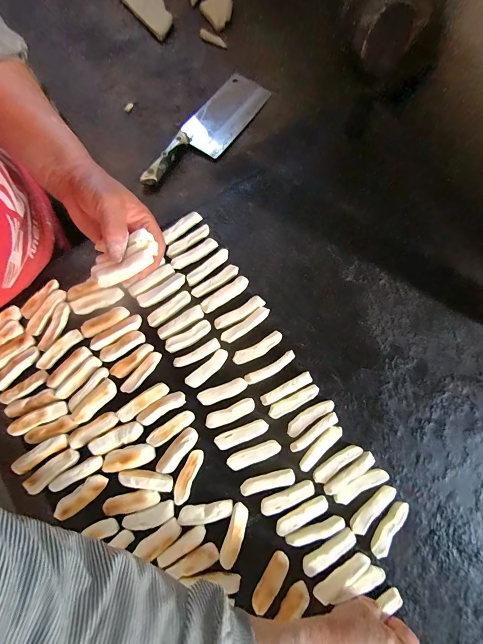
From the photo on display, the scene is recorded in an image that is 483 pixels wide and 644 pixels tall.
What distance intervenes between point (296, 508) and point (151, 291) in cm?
34.0

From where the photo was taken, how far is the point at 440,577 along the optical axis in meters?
0.357

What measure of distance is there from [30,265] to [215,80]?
19.51 inches

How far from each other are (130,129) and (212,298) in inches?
16.52

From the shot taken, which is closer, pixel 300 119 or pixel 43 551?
pixel 43 551

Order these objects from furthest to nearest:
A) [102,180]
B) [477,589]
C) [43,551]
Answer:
[477,589] > [102,180] > [43,551]

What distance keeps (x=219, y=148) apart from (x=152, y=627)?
2.134ft

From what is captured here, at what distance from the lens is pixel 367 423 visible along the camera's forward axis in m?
0.396

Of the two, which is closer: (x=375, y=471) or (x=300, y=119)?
(x=375, y=471)

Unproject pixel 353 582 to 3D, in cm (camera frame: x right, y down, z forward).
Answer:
(12.6, 29.4, 34.3)

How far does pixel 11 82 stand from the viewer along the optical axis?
29.6 cm

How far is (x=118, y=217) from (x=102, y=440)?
27.2cm

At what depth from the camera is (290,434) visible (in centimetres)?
38.6

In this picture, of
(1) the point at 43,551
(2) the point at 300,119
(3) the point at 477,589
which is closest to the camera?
(1) the point at 43,551

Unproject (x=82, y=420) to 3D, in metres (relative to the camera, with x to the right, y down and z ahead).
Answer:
(-0.208, 0.129, 0.396)

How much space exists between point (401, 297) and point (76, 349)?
46.7cm

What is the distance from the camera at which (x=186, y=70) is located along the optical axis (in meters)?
0.608

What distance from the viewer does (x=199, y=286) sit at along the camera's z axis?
43.4 centimetres

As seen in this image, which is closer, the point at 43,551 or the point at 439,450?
the point at 43,551

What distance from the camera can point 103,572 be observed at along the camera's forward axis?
22.5cm

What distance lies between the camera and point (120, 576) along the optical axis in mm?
228

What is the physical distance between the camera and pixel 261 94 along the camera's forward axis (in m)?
0.594

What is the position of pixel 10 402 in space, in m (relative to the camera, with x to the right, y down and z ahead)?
(-0.309, 0.108, 0.405)
